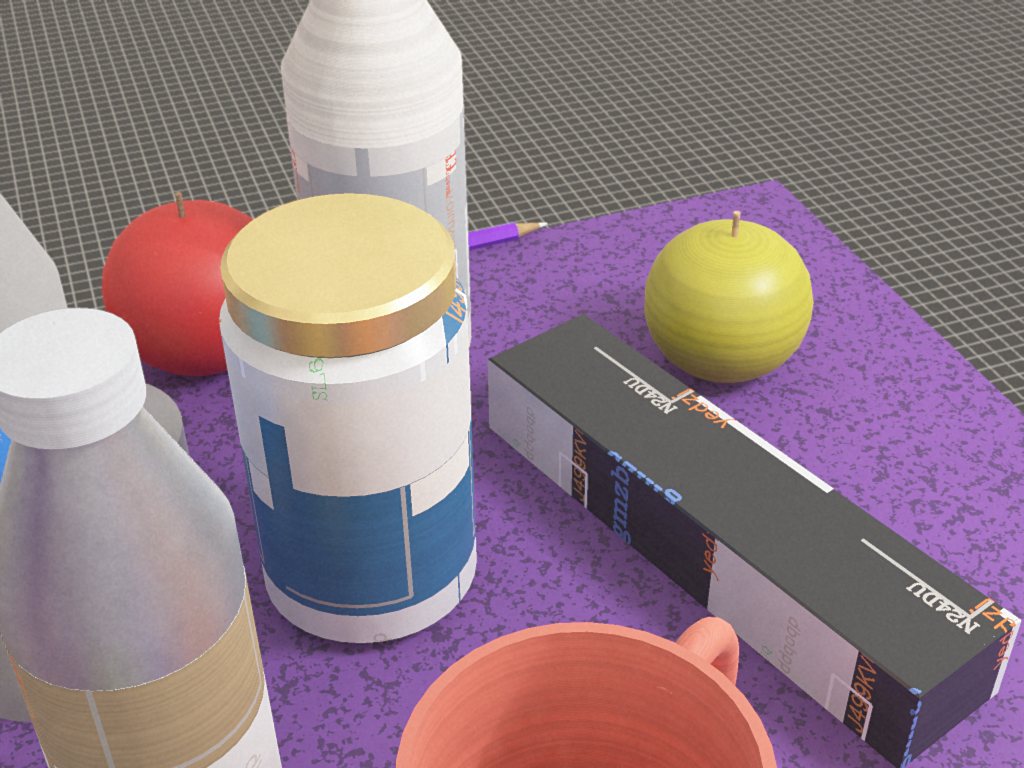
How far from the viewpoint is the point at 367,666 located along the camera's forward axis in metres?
0.437

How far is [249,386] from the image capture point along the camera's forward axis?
385 mm

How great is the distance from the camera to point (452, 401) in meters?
0.399

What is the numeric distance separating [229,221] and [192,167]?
5.218 ft

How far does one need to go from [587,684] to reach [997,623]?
14.0 cm

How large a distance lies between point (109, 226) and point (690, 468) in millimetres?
1615

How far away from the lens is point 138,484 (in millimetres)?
284

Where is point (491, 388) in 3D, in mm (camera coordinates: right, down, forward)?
(-8, 2, 514)

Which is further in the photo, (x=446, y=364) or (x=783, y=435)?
(x=783, y=435)

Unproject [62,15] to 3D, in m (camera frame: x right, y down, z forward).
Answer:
(-0.821, -0.673, 2.501)

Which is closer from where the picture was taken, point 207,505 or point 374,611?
point 207,505

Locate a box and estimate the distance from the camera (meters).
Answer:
(755, 538), 0.431 meters

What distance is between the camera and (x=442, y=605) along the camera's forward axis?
44.2 cm

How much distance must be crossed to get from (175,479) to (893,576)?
22.9 centimetres

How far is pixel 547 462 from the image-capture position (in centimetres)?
50.2

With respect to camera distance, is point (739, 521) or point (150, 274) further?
point (150, 274)

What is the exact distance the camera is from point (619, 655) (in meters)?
0.330

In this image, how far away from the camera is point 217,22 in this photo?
246.9 cm
